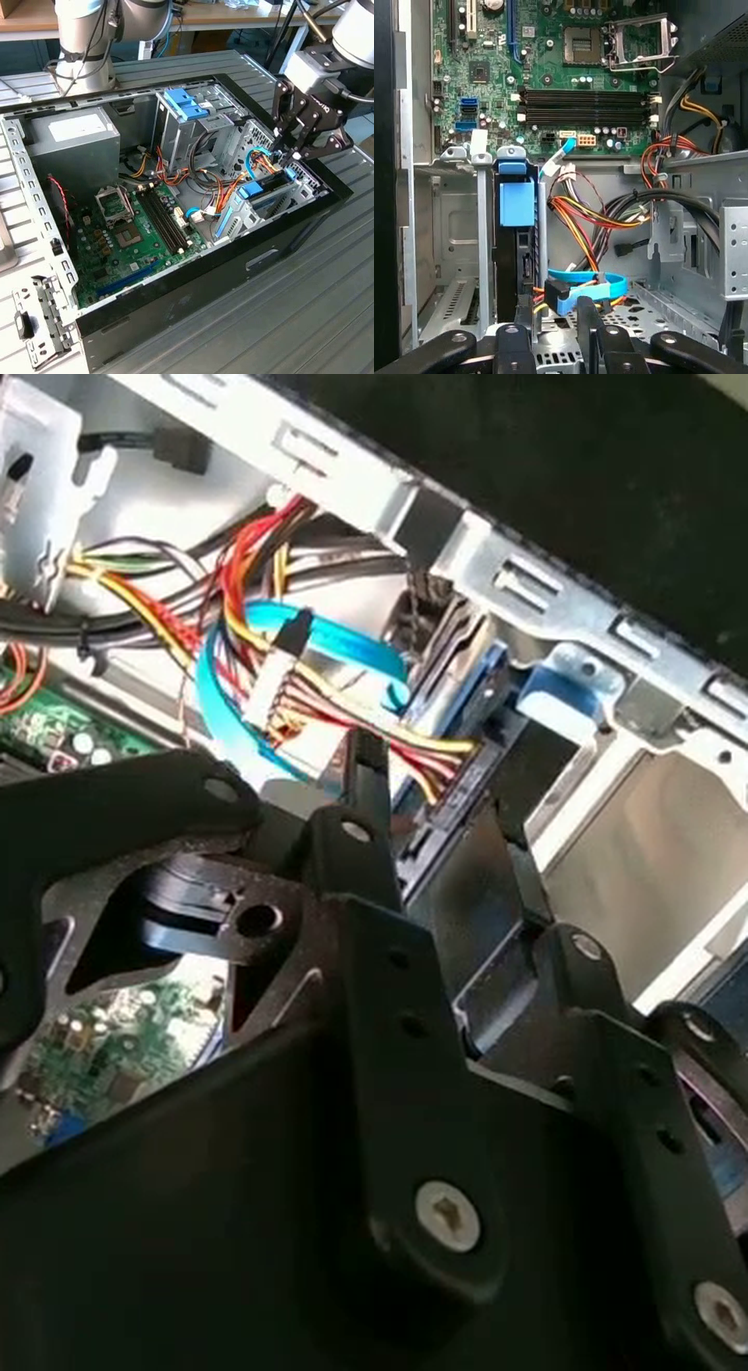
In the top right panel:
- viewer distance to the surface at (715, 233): 9.6 inches
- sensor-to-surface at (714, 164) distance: 10.3 inches
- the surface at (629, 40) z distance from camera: 13.5 inches
